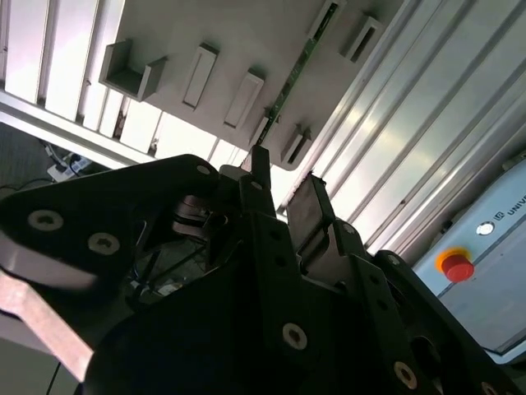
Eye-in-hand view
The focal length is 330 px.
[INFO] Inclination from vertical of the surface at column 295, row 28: 89°
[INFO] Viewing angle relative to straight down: 32°
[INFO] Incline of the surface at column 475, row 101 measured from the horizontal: 0°
